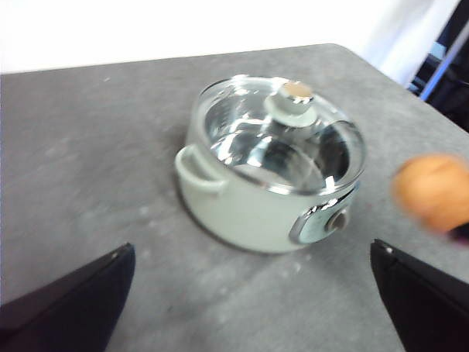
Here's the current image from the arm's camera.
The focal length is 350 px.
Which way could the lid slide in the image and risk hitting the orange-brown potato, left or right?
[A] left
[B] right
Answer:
B
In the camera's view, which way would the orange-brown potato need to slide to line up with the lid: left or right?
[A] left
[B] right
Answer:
A
